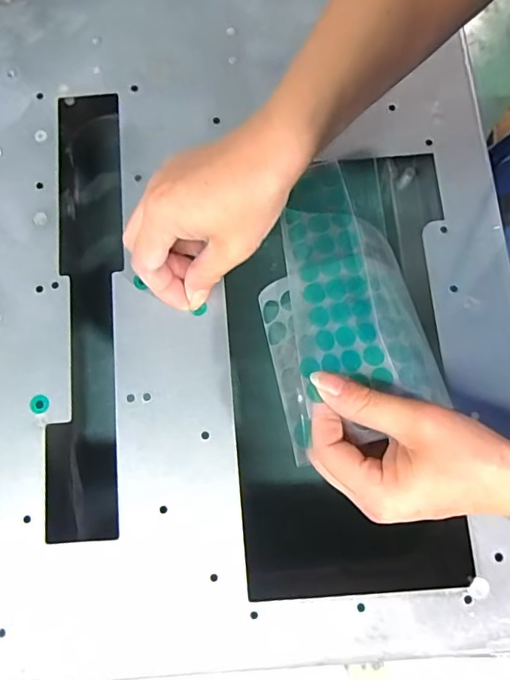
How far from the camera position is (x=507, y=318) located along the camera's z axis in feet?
1.059

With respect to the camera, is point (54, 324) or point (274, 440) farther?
point (274, 440)

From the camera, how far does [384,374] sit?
0.264 meters

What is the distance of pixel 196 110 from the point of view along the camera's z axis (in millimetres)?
340

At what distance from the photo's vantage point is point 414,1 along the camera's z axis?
0.799ft

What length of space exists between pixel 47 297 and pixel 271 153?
166mm

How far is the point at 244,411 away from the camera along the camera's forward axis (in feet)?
1.391

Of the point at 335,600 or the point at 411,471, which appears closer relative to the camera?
the point at 411,471

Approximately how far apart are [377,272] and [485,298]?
0.239 feet

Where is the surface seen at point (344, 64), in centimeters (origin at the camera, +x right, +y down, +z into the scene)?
(4.1, -13.0, 24.0)

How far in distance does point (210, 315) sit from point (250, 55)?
19.0cm

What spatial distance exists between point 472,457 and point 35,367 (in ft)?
0.813

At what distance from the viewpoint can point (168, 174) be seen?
25.6 centimetres

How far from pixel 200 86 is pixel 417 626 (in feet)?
1.199

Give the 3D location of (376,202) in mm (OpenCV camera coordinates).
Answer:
(118, -134, 495)

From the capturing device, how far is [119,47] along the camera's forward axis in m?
0.348

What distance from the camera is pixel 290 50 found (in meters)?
0.348

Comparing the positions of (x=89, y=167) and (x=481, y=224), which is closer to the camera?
(x=481, y=224)

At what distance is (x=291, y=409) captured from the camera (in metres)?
0.266

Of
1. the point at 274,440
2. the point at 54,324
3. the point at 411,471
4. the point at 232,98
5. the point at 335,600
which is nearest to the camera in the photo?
the point at 411,471

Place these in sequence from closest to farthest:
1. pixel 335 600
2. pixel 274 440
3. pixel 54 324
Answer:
pixel 335 600 < pixel 54 324 < pixel 274 440

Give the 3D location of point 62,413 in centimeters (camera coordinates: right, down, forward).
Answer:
(-11.8, 4.5, 28.9)

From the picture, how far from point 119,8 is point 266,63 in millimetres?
115
